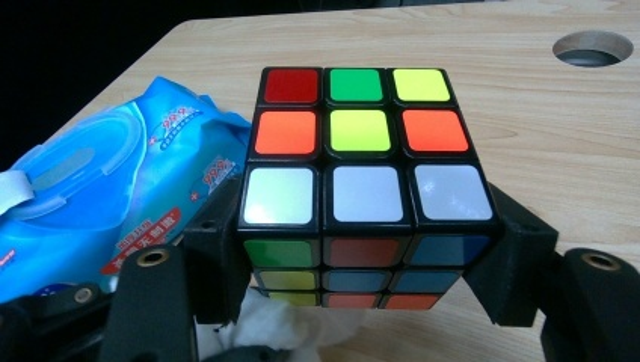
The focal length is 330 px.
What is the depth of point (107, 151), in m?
0.230
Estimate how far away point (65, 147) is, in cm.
24.2
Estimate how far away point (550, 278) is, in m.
0.066
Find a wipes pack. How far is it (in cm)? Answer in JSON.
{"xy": [118, 180], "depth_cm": 21.4}
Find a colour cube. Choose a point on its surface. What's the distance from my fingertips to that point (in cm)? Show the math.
Where the fingertips would meet: pixel (345, 199), depth ≈ 11.2 cm
Colour cube: pixel (370, 219), depth ≈ 7.1 cm
Ahead = object depth − fingertip depth = 7.1 − 11.2 = -4.1 cm
Right of the fingertips ≈ 0.2 cm
Down from the fingertips ≈ 0.2 cm
Straight-line distance = √(ahead² + right² + down²) = √((-4.1)² + 0.2² + 0.2²) = 4.1 cm
